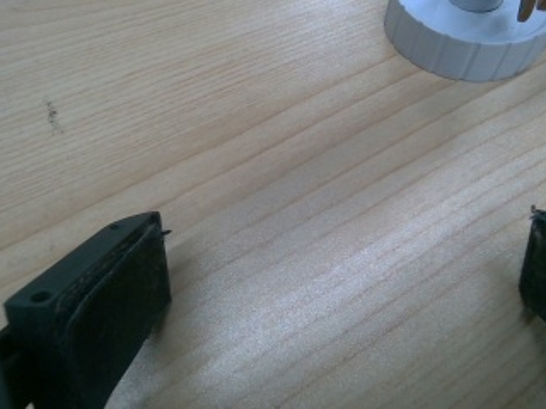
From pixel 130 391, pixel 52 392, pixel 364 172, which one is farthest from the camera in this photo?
pixel 364 172

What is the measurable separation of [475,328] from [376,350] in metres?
0.025

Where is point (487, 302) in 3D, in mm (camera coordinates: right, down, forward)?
(54, 25, 89)

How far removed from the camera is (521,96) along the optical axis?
0.117 meters

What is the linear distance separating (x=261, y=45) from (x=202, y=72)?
25mm

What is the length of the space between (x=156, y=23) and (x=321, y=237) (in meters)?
0.109

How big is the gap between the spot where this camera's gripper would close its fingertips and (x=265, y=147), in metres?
0.033

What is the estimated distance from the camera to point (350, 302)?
0.303ft

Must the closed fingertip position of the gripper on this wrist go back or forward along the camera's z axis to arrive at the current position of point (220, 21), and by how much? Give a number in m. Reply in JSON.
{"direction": "forward", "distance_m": 0.033}

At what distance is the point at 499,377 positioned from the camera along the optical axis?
0.267ft

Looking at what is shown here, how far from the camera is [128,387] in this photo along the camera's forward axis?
0.088 m

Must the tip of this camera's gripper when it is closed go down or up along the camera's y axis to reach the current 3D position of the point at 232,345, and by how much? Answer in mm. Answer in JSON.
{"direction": "down", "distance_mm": 27}

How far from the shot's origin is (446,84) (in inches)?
4.82

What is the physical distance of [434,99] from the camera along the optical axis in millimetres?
120

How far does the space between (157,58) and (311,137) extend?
66mm

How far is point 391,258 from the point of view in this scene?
97mm

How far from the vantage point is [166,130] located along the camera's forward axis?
0.123 metres

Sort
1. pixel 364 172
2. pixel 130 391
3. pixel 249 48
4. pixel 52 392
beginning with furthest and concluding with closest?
1. pixel 249 48
2. pixel 364 172
3. pixel 130 391
4. pixel 52 392

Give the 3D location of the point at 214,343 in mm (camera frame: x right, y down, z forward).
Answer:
(-14, 34, 91)

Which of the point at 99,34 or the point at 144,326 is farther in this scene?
the point at 99,34

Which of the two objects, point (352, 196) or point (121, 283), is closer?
point (121, 283)

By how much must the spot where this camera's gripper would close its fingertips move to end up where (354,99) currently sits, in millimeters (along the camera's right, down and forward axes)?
(8, -43, 10)

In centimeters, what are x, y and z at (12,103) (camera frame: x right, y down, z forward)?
(-8.8, -3.5, 13.3)

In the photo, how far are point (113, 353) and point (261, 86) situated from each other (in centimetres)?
9.4

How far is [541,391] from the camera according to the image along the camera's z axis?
0.079 metres

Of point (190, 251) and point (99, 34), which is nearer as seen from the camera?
point (190, 251)

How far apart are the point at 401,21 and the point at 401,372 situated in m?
0.111
